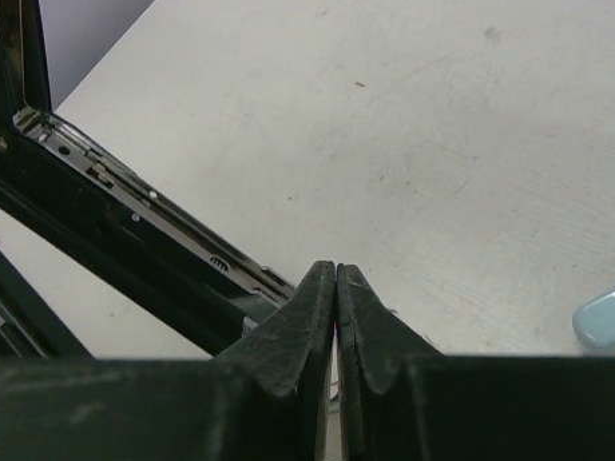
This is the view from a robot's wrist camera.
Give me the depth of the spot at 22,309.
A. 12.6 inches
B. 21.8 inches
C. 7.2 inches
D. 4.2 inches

B

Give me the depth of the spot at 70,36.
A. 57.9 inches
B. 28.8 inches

B

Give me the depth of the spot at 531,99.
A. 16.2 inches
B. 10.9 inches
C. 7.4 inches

A

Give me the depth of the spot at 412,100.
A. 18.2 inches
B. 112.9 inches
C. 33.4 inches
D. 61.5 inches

A

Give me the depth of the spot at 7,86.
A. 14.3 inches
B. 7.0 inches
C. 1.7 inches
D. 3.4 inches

B

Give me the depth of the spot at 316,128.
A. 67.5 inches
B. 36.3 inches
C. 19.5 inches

C

